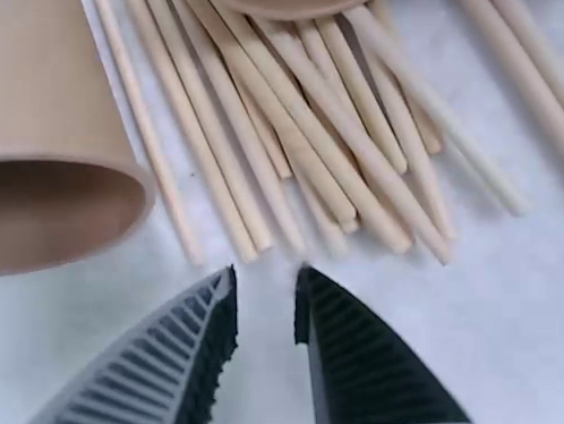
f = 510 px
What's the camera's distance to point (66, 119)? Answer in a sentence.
From the lens, point (66, 119) is about 10.2 cm away.
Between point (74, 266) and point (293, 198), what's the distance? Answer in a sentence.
The distance from point (74, 266) to point (293, 198) is 7.7 cm.
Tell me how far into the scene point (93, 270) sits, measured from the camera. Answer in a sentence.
Seen from the camera, point (93, 270) lies at a depth of 16.6 cm.
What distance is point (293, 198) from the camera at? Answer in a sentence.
In camera coordinates, point (293, 198) has a depth of 15.3 cm.
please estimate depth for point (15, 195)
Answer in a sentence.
The camera's distance to point (15, 195) comes out to 14.9 cm.
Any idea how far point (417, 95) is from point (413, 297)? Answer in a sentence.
Going straight from point (417, 95) to point (413, 297) covers 5.4 cm.
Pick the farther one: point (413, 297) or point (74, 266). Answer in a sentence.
When point (413, 297) and point (74, 266) are compared by camera distance, the farther is point (74, 266).
